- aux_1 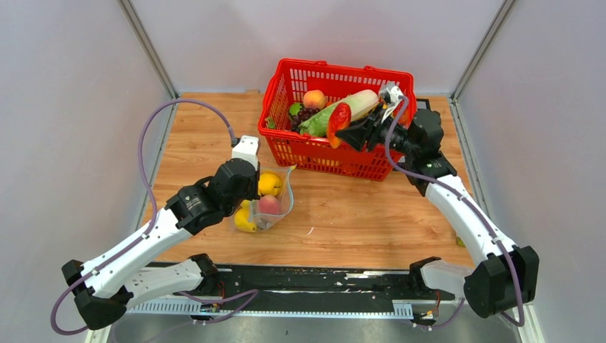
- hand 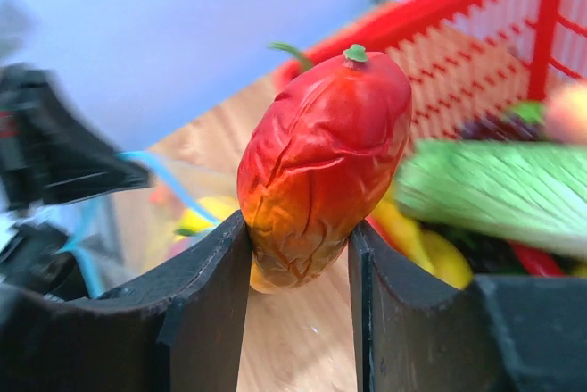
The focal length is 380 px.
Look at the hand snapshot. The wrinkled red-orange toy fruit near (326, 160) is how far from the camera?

4.1 inches

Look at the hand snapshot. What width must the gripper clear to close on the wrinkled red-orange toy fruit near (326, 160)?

1.7 inches

